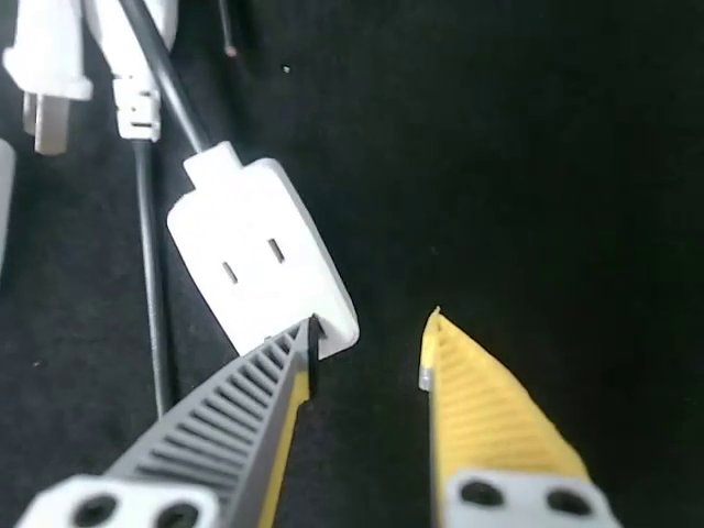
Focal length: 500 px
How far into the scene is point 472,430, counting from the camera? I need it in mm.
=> 90
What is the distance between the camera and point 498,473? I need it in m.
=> 0.076
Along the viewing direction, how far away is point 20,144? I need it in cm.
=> 13.3
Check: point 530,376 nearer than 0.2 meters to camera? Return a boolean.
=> true
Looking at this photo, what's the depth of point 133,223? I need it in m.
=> 0.138
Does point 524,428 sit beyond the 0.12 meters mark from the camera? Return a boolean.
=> false
